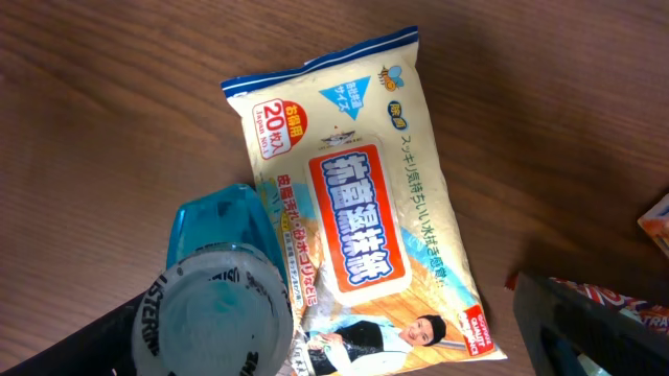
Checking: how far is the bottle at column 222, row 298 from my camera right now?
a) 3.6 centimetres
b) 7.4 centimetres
b)
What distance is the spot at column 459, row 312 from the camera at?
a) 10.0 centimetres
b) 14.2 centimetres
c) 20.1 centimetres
c)
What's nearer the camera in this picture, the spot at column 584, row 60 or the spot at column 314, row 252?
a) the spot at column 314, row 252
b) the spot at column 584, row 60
a)
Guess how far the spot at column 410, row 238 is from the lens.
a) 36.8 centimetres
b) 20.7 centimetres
b)
